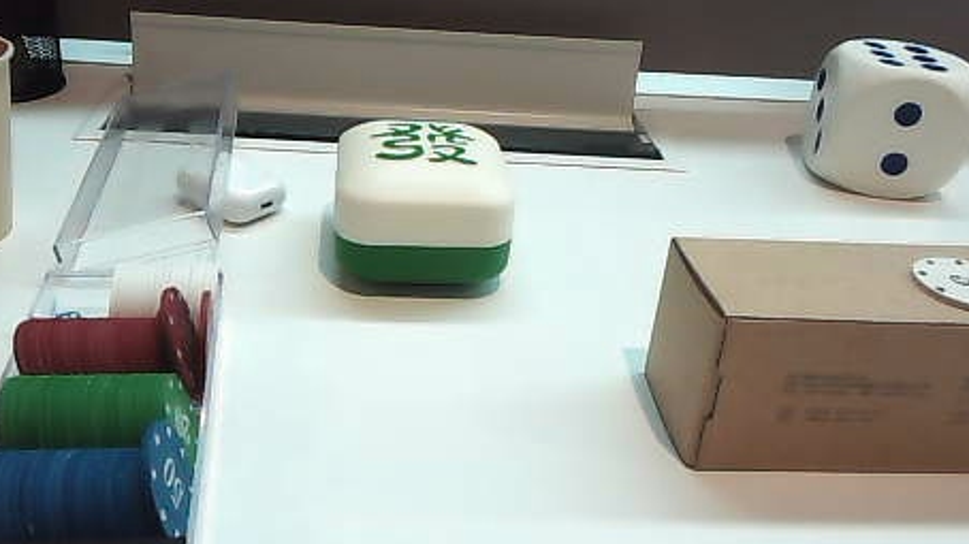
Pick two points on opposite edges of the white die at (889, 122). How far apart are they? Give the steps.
Physical size ~ 10.5 cm
Endpoints: (872, 195), (910, 40)
Size in pixels = sqrt((910 - 872)**2 + (195 - 40)**2) = 160 px
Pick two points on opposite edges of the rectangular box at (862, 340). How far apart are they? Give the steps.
Physical size ~ 8.8 cm
Endpoints: (860, 471), (864, 247)
Size in pixels = sqrt((864 - 860)**2 + (471 - 247)**2) = 224 px
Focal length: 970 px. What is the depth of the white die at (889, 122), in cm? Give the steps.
Distance = focal length * physical size / size in pixels = 970 * 10.5 / 160 = 63.7 cm
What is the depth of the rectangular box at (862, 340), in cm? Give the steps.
Distance = focal length * physical size / size in pixels = 970 * 8.8 / 224 = 38.1 cm
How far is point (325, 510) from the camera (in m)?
0.336
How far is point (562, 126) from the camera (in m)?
0.695
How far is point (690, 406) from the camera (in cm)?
36.4
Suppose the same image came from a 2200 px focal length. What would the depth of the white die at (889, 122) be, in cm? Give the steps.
Distance = focal length * physical size / size in pixels = 2200 * 10.5 / 160 = 144.4 cm
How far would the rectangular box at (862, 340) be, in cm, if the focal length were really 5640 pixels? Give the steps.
Distance = focal length * physical size / size in pixels = 5640 * 8.8 / 224 = 221.6 cm
